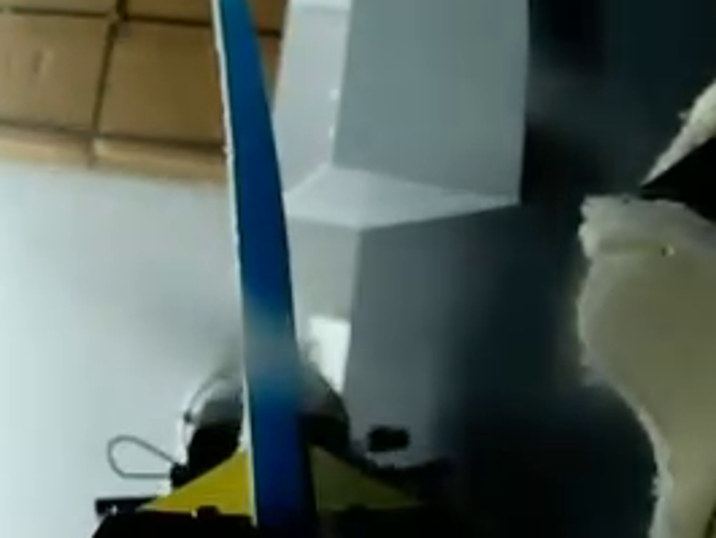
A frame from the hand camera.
Q: Which lies at the greater depth: pixel 155,293 or pixel 628,74?
A: Pixel 155,293.
Q: Tell me if pixel 55,68 is farther away than pixel 514,212. (Y/N)
A: Y.
Q: What is the distance between the camera and pixel 85,417? (in metres)
A: 1.42m.
Q: Tell me how far into the scene pixel 49,85 sits, measured from the camera. (in metres)
A: 1.31m.
Q: At what distance from the camera does pixel 355,233 appear? (in metres)
A: 1.61m.
Q: What's the straight distance from pixel 49,85 over to pixel 85,417? (in metres)
A: 0.92m.
